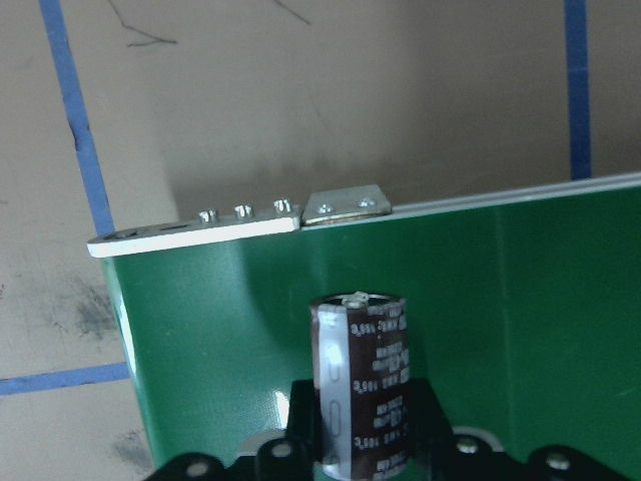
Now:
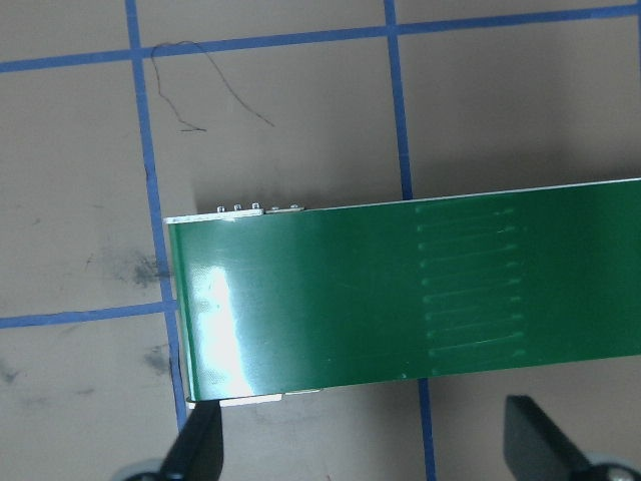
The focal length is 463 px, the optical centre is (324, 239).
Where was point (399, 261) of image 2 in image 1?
[605, 315]
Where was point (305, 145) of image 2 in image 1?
[376, 61]
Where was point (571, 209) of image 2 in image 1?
out of view
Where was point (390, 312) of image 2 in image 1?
[578, 419]
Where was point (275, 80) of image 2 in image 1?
out of view
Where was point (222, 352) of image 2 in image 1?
out of view
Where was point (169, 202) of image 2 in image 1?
[123, 190]
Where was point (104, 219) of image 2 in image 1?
[13, 225]
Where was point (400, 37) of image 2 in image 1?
out of view
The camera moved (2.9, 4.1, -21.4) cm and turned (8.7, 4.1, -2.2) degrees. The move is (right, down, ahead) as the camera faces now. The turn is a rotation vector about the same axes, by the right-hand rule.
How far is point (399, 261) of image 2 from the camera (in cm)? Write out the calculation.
In image 1: (605, 315)
Lens distortion: small
With the camera's turn undone = (605, 315) rotated by (-8.7, -4.1, 2.2) degrees = (567, 395)
Shift in x = 567 - 399 = 168 px
Pixels from centre = 567 - 324 = 243 px
Depth = (focal length * move right - pixels from centre * move ahead) / shift = (463 * 2.9 - 243 * (-21.4)) / 168 = (1342.7 - (-5200.2)) / 168 = 6542.9 / 168 = 38.9 cm
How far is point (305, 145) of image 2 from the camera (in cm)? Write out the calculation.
In image 1: (376, 61)
Lens distortion: small
With the camera's turn undone = (376, 61) rotated by (-8.7, -4.1, 2.2) degrees = (346, 140)
Shift in x = 346 - 305 = 41 px
Pixels from centre = 346 - 324 = 22 px
Depth = (focal length * move right - pixels from centre * move ahead) / shift = (463 * 2.9 - 22 * (-21.4)) / 41 = (1342.7 - (-470.8)) / 41 = 1813.5 / 41 = 44.2 cm
